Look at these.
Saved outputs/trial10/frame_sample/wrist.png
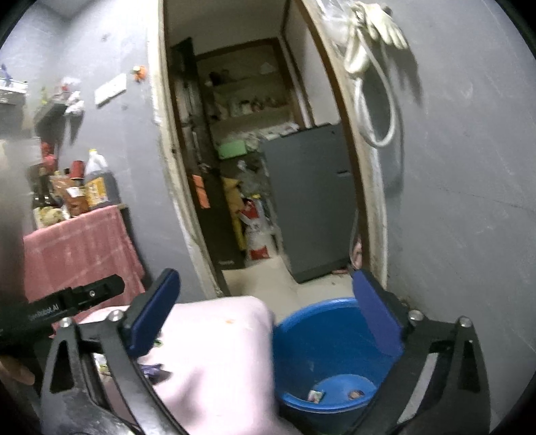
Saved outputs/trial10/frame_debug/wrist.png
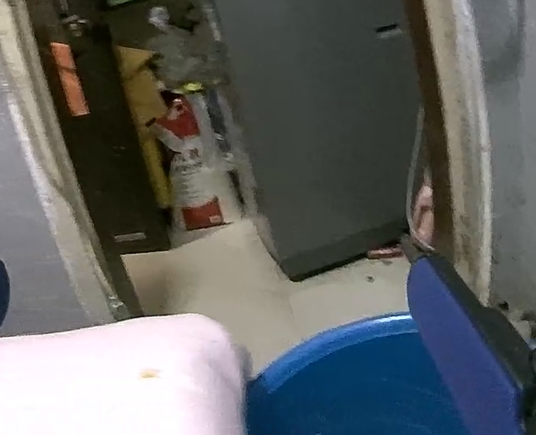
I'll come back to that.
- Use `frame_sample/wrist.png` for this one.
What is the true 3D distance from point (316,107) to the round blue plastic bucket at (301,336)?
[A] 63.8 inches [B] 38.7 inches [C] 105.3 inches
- [A] 63.8 inches
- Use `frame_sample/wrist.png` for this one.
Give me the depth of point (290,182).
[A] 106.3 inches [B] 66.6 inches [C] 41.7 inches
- [C] 41.7 inches
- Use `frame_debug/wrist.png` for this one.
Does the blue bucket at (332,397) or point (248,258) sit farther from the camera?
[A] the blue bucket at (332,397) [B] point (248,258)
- [B] point (248,258)
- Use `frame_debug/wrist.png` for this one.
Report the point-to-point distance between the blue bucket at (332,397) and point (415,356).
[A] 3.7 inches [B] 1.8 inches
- [A] 3.7 inches
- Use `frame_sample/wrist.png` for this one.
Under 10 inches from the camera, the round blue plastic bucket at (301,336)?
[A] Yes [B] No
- [B] No
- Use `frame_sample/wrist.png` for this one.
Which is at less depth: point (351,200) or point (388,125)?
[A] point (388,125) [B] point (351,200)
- [A] point (388,125)
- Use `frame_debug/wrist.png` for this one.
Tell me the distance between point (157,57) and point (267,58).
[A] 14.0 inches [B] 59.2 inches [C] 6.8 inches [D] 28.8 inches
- [D] 28.8 inches
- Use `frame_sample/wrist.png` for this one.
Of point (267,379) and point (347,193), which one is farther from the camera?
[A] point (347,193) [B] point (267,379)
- [A] point (347,193)
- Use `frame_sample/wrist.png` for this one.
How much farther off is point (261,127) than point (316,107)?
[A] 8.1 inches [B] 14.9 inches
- [B] 14.9 inches
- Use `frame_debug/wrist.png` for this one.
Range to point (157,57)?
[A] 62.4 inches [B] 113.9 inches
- [A] 62.4 inches
